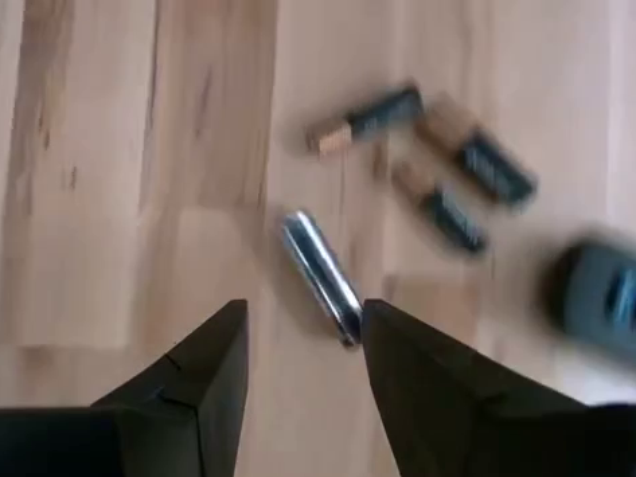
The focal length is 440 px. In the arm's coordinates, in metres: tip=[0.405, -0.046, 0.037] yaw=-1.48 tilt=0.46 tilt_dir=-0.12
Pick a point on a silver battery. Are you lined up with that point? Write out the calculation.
Silver battery: at (319, 277)
Spot straight below the gripper: (286, 306)
Error right in the picture ≈ 0.011 m
Error up in the picture ≈ 0.010 m
Picture right, in the arm's axes = (cos(yaw), sin(yaw)) = (cos(-1.48), sin(-1.48)) = (0.091, -0.996)
Picture up, in the arm's axes = (-sin(yaw), cos(yaw)) = (0.996, 0.091)
Move = error right · picture right + error up · picture up = 0.011 · (0.091, -0.996) + 0.010 · (0.996, 0.091) = (0.011, -0.010) m
Goal = tip + move = (0.405, -0.046) + (0.011, -0.010) = (0.416, -0.056) m
Distance to move = √(0.011² + (-0.010)²) = 0.015 m
Lined up (within 0.02 m)? 0.015 < 0.02, so yes
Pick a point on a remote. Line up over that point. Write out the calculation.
Remote: at (625, 302)
Spot straight below the gripper: (286, 306)
Error right in the picture ≈ 0.114 m
Error up in the picture ≈ 0.001 m
Picture right, in the arm's axes = (cos(yaw), sin(yaw)) = (cos(-1.48), sin(-1.48)) = (0.091, -0.996)
Picture up, in the arm's axes = (-sin(yaw), cos(yaw)) = (0.996, 0.091)
Move = error right · picture right + error up · picture up = 0.114 · (0.091, -0.996) + 0.001 · (0.996, 0.091) = (0.011, -0.113) m
Goal = tip + move = (0.405, -0.046) + (0.011, -0.113) = (0.416, -0.159) m
Distance to move = √(0.011² + (-0.113)²) = 0.114 m
Lined up before moving (within 0.02 m)? 0.114 ≥ 0.02, so no
